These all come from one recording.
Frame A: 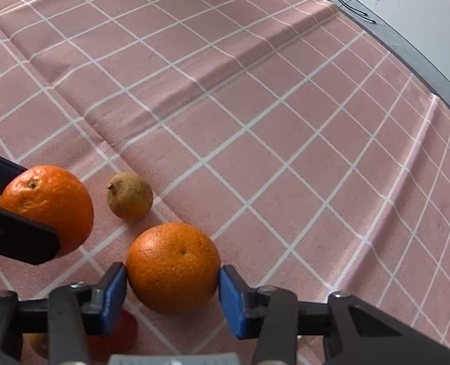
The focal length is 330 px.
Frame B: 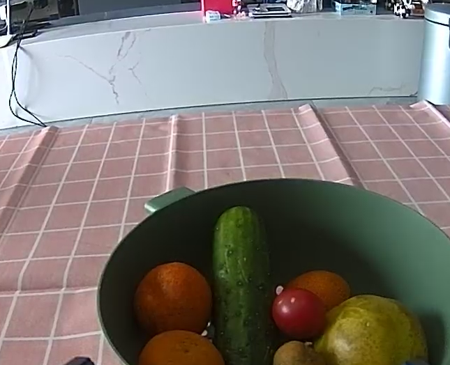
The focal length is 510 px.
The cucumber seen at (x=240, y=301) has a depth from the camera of 0.281 meters.
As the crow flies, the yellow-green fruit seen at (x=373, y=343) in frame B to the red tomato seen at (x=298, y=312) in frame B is 0.044 meters.
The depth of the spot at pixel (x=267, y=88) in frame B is 1.867 meters.
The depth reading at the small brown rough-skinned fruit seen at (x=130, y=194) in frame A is 0.174 meters.
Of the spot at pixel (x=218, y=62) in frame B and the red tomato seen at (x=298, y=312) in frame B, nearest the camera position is the red tomato seen at (x=298, y=312) in frame B.
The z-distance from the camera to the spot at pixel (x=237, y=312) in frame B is 0.278 meters.
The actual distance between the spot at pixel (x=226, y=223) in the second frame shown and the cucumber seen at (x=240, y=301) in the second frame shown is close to 0.058 meters.
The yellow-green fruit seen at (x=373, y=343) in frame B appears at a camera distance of 0.245 meters.
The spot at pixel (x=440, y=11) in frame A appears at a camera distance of 1.082 meters.
